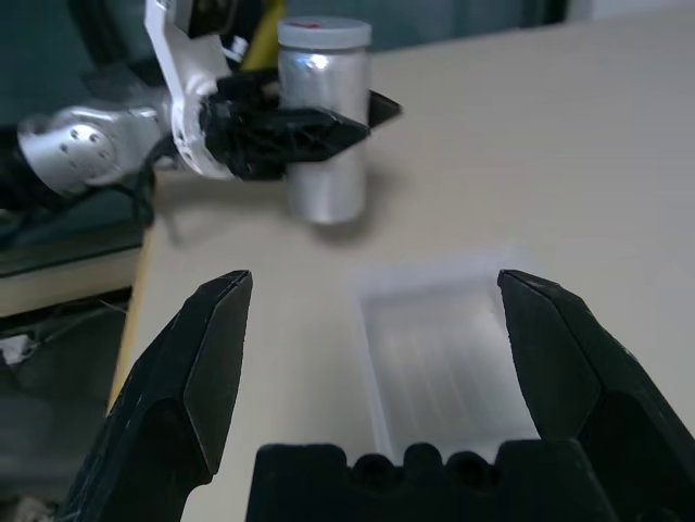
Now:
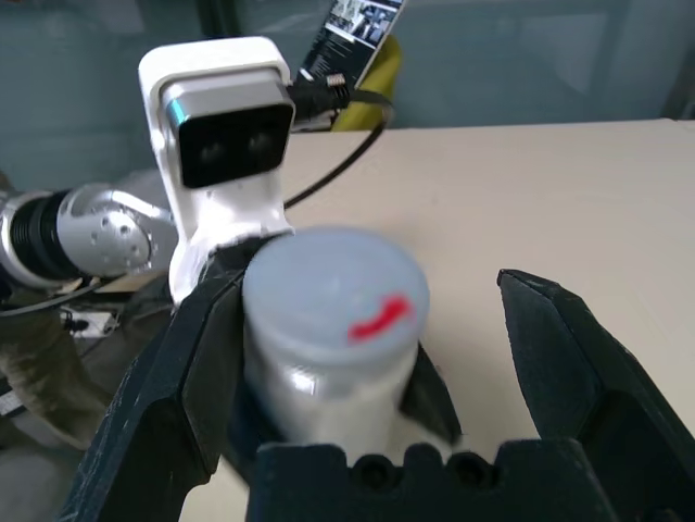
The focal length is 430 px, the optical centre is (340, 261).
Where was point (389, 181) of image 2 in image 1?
hidden
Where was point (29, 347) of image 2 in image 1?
out of view
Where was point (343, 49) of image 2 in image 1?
out of view
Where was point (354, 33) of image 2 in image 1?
out of view
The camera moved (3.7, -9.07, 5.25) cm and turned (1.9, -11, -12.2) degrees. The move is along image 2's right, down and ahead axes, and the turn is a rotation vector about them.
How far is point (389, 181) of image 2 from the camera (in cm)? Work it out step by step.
Match in image 1: hidden, so can't triangulate
Estimated depth ≈ 58.3 cm
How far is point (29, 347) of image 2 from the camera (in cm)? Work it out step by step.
Match in image 1: out of view, so can't triangulate
Estimated depth ≈ 77.0 cm
